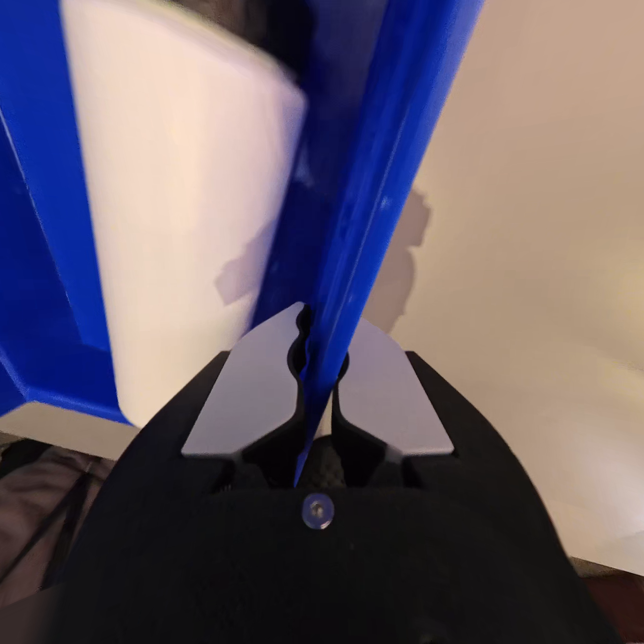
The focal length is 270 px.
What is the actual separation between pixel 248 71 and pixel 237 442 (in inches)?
4.46

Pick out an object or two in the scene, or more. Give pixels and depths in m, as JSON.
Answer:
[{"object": "smooth white tapered bottle", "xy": [181, 209], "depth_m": 0.104}, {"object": "matte beige tabletop", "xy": [522, 313], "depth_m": 0.171}]

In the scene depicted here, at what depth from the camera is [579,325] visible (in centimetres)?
17.1

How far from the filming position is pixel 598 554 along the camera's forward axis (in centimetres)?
37.8

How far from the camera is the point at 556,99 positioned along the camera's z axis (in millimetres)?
114

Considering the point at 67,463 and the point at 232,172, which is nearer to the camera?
the point at 232,172

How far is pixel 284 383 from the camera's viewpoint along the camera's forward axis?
83mm

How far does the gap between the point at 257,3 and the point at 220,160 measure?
0.067 m

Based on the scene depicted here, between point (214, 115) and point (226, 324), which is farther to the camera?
point (226, 324)

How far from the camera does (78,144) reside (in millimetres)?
149

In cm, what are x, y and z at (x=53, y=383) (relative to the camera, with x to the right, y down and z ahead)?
(-19.7, 4.5, 19.9)

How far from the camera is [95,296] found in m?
0.201

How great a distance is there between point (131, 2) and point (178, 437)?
4.78 inches

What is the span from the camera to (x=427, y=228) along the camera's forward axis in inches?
5.90

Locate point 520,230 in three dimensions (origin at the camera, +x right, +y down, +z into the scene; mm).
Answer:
(106, -49, 145)

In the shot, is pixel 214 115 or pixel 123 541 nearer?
pixel 123 541

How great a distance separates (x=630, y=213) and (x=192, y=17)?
0.662 feet

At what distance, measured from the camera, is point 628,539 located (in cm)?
34.5
